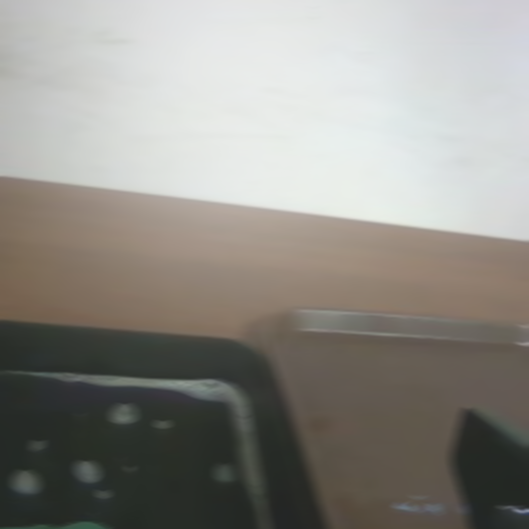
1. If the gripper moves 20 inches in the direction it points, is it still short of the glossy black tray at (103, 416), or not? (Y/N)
N
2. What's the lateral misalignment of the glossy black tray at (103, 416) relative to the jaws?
left: 2.6 inches
